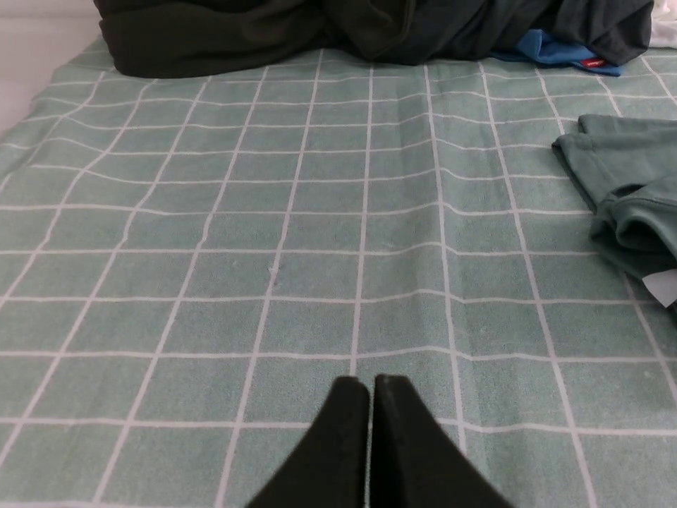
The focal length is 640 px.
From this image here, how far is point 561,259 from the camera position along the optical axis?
346 mm

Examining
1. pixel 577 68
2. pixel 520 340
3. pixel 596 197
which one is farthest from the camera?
pixel 577 68

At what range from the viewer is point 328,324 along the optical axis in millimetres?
318

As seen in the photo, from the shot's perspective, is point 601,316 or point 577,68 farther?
point 577,68

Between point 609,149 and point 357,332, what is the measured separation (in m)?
0.230

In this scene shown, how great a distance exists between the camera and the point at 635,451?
251 mm

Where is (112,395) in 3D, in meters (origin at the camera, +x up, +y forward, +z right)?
(-0.064, 0.291, -0.102)

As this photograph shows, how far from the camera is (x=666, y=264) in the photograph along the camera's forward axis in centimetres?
30.7

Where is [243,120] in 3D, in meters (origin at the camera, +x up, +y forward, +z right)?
(0.105, 0.503, -0.074)

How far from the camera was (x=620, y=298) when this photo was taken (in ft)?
1.047

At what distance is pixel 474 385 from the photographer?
0.281m

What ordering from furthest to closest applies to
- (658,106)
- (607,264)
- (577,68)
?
(577,68) > (658,106) > (607,264)

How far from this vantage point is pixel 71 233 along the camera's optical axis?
0.391 m

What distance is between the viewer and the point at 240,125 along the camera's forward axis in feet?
1.630

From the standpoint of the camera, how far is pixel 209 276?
1.156 ft

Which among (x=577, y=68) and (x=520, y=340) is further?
(x=577, y=68)

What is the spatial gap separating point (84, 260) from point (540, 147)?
30.5cm

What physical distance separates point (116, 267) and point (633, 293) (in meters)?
0.279

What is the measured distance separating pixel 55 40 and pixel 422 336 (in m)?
0.589

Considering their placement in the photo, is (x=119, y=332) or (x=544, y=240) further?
(x=544, y=240)

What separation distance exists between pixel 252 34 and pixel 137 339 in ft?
1.114

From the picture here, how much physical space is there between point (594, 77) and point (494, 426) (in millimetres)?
374

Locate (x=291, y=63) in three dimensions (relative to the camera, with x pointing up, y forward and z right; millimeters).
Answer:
(175, 587, -43)
